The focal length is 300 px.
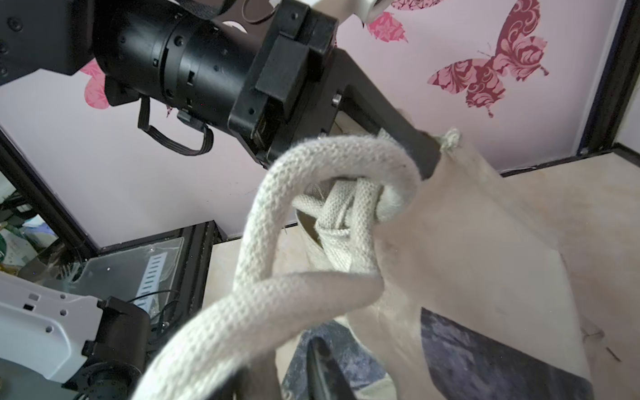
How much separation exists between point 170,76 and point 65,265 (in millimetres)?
661

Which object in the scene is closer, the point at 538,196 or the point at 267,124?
the point at 267,124

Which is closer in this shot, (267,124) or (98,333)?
(267,124)

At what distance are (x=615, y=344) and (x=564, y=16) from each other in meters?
0.416

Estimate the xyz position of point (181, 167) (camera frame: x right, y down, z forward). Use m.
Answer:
(-0.268, -0.058, 0.547)

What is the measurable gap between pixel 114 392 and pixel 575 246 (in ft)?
1.876

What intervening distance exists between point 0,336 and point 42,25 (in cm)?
25.6

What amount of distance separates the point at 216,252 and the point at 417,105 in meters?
0.437

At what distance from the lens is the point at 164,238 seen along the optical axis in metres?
0.615

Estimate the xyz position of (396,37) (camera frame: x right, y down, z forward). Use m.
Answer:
(0.113, -0.233, 0.478)

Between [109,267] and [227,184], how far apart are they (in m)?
0.295

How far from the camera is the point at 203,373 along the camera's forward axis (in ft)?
0.213

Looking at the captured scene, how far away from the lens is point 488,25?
19.38 inches

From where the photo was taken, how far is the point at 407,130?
0.178 m

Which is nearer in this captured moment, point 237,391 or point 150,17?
point 237,391

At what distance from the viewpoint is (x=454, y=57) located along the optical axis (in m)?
0.512

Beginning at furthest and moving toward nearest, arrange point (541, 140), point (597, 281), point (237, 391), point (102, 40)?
point (541, 140) → point (597, 281) → point (102, 40) → point (237, 391)

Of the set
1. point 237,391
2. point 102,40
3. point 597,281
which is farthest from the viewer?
point 597,281

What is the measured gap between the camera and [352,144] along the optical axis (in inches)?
3.90

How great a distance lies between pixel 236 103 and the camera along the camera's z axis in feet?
0.439

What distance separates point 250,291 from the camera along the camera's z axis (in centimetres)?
7.4

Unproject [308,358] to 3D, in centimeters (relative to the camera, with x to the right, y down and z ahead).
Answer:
(-0.4, 4.3, 9.3)

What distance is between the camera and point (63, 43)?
0.425 ft
